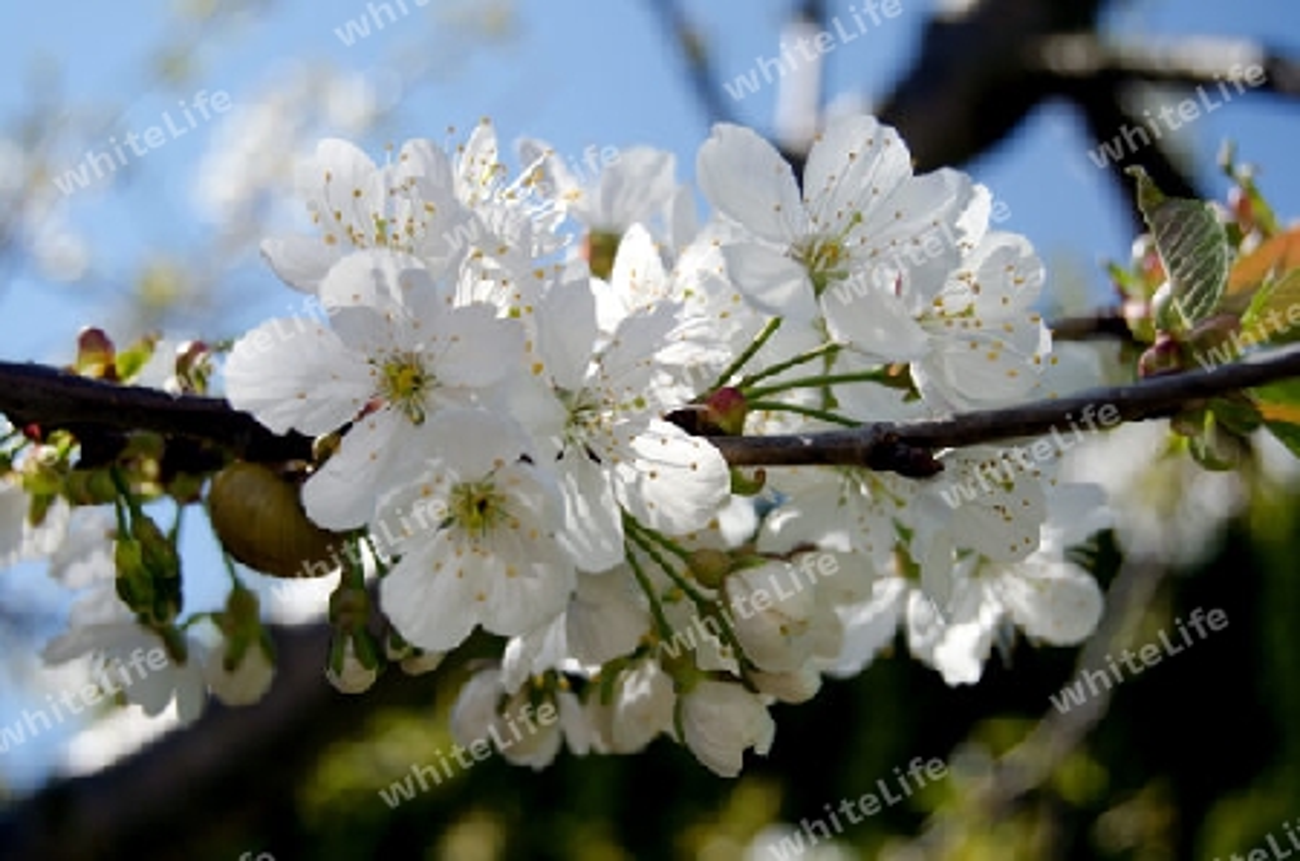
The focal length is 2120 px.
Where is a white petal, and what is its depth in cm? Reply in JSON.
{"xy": [296, 377], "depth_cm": 20.2}
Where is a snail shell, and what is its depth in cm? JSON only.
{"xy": [270, 524], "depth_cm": 21.2}
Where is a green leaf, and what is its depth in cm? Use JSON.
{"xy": [1185, 252], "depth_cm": 22.0}
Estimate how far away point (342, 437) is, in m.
0.205
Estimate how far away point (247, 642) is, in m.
0.255
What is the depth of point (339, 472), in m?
0.197
